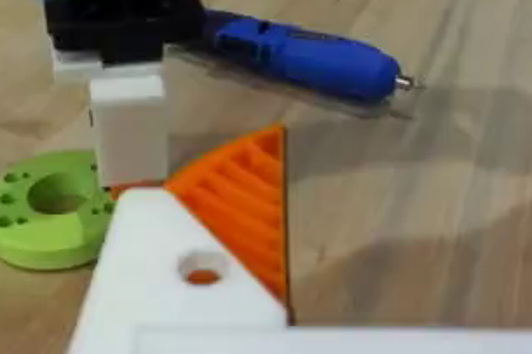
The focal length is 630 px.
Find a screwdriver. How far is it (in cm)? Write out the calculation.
Pixel: (330, 63)
Edges: (302, 85), (315, 31)
Span in pixels = √((315 - 302)² + (85 - 31)²) = 56 px
Actual span ≈ 4.5 cm
Distance from the camera = focal length × actual span / span in pixels = 630 × 4.5 / 56 = 50.6 cm
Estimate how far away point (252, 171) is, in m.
0.169
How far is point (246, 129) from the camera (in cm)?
47.4
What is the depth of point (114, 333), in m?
0.113
